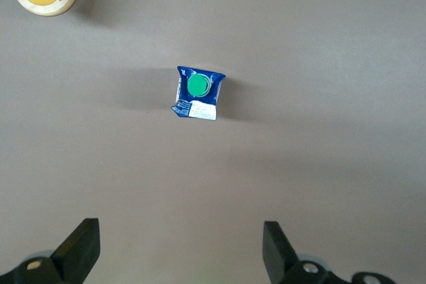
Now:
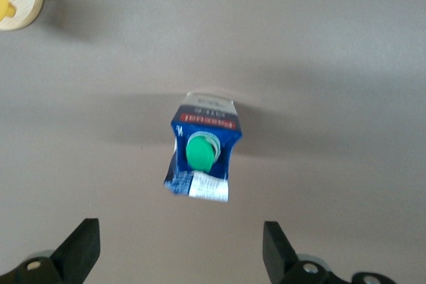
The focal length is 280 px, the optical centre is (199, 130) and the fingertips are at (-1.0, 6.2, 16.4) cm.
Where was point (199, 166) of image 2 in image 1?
[196, 93]
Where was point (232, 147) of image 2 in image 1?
[218, 84]
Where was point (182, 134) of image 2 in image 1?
[184, 74]
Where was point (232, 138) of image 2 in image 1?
[219, 77]
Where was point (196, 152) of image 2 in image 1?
[194, 84]
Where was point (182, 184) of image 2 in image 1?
[184, 108]
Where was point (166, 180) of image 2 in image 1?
[173, 107]
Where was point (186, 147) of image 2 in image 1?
[187, 82]
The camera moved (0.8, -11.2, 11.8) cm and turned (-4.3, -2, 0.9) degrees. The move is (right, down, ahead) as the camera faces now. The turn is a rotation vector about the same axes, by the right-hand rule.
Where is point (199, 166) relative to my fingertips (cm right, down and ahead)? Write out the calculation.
In image 1: (196, 93)
Lens distortion: small
With the camera's turn undone = (196, 93) rotated by (4.3, 2, -0.9) degrees = (205, 71)
Disparity in y = 71 - 166 = -95 px
Pixels from centre = 71 - 130 = -59 px
Depth = (focal length * move down - pixels from centre * move ahead) / disparity = (280 * (-11.2) - (-59) * 11.8) / (-95) = (-3136 - (-696.2)) / (-95) = -2439.8 / (-95) = 25.7 cm
Right of the camera = (x - centre x) * depth / focal length = (199 - 199) * 25.7 / 280 = 0.0 cm
Down from the camera = (y - centre y) * depth / focal length = (166 - 130) * 25.7 / 280 = 3.3 cm
From the fingertips = (right, down, depth) - fingertips = (0.0, 3.3, 25.7) - (-1.0, 6.2, 16.4) = (1.0, -2.9, 9.3) cm
Would closing now pinch that exact spot? no
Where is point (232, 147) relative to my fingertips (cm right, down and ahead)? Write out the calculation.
In image 1: (218, 84)
Lens distortion: small
With the camera's turn undone = (218, 84) rotated by (4.3, 2, -0.9) degrees = (227, 62)
Disparity in y = 62 - 147 = -85 px
Pixels from centre = 62 - 130 = -68 px
Depth = (focal length * move down - pixels from centre * move ahead) / disparity = (280 * (-11.2) - (-68) * 11.8) / (-85) = (-3136 - (-802.4)) / (-85) = -2333.6 / (-85) = 27.5 cm
Right of the camera = (x - centre x) * depth / focal length = (232 - 199) * 27.5 / 280 = 3.2 cm
Down from the camera = (y - centre y) * depth / focal length = (147 - 130) * 27.5 / 280 = 1.7 cm
From the fingertips = (right, down, depth) - fingertips = (3.2, 1.7, 27.5) - (-1.0, 6.2, 16.4) = (4.2, -4.5, 11.1) cm
Would closing now pinch that exact spot? no
